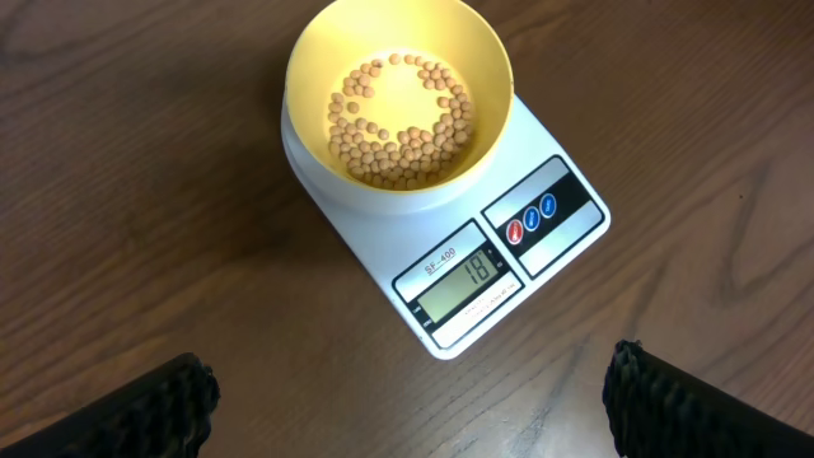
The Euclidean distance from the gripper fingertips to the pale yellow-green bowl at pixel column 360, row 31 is 21.3 cm.
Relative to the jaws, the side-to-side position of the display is 3.9 cm to the right.
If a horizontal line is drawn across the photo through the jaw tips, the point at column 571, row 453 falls below it.
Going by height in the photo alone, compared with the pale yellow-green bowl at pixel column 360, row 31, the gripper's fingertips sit lower.
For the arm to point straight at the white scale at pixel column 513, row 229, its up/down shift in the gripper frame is 4.6 cm down.
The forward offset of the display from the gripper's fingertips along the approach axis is 15.2 cm.
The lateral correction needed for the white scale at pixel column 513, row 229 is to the right.
